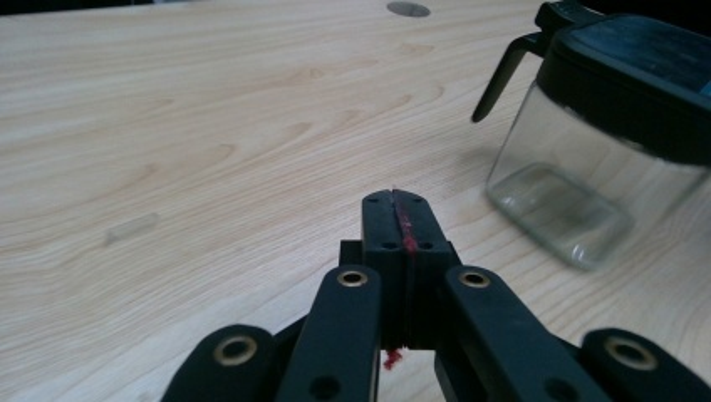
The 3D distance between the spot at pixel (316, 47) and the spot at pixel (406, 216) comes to 10.2 in.
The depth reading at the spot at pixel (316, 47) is 12.2 in.
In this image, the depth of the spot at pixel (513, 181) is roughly 7.1 in.
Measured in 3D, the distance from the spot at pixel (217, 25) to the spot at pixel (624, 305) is 14.0 in.
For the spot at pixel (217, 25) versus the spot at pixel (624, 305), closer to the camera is the spot at pixel (624, 305).
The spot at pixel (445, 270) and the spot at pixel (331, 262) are 3.5 in apart.
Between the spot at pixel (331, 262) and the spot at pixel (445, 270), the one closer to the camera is the spot at pixel (445, 270).
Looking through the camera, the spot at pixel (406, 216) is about 3.7 in away.
